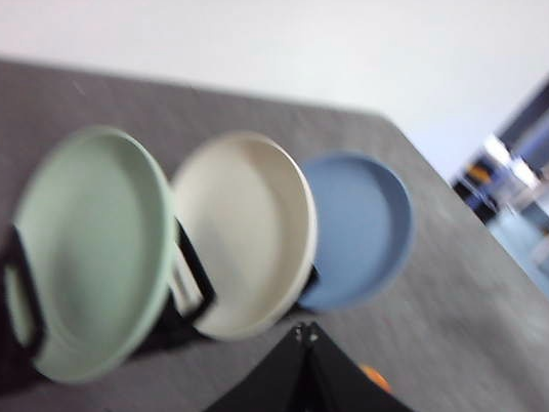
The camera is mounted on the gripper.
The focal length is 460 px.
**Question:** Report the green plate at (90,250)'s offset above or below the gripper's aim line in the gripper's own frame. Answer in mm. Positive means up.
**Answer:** -70

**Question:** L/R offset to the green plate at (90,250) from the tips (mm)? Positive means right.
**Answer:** -181

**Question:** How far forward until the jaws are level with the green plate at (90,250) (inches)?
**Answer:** 10.2

